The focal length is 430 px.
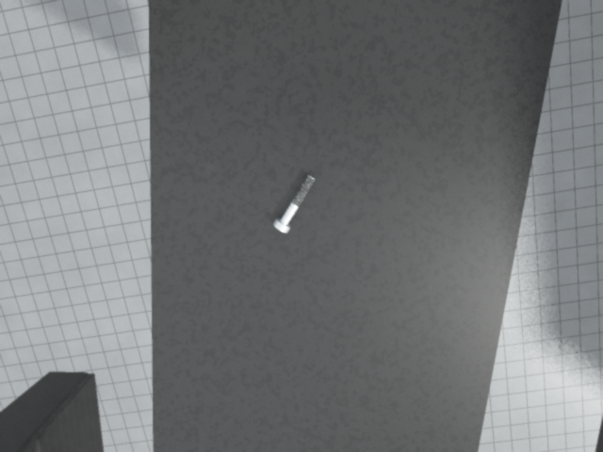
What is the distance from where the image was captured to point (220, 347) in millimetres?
317

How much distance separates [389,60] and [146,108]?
160 millimetres

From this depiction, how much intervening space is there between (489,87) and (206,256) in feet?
0.715

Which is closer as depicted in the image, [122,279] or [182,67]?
[182,67]

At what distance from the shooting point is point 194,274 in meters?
0.305

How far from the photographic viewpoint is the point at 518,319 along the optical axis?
304 mm

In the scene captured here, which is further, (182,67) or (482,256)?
(482,256)

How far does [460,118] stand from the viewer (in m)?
0.275

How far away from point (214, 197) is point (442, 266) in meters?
0.165

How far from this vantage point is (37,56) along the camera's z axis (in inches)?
10.87

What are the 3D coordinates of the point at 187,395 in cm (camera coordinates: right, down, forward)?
(-8.8, 13.0, 32.7)

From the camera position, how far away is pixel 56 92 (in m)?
0.281

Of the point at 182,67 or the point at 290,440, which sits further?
the point at 290,440

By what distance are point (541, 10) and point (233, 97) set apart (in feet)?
0.646

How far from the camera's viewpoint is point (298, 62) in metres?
0.271

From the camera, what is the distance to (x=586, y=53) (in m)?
0.264

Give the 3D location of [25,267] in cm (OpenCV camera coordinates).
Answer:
(-19.9, 3.0, 30.9)

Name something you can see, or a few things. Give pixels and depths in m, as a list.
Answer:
- bolt (293, 206): 0.283 m
